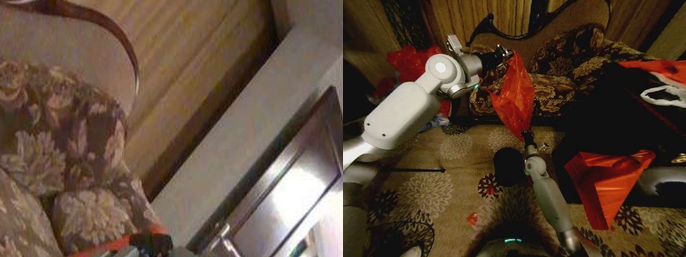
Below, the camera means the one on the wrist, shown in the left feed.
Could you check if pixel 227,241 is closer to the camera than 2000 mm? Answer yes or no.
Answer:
No
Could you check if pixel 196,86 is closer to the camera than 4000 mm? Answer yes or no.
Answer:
Yes
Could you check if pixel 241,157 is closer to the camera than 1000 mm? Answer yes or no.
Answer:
No
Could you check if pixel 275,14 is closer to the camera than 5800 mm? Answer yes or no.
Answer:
Yes
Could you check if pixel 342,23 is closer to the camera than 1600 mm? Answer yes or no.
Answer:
No
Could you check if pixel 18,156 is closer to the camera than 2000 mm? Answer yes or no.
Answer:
Yes
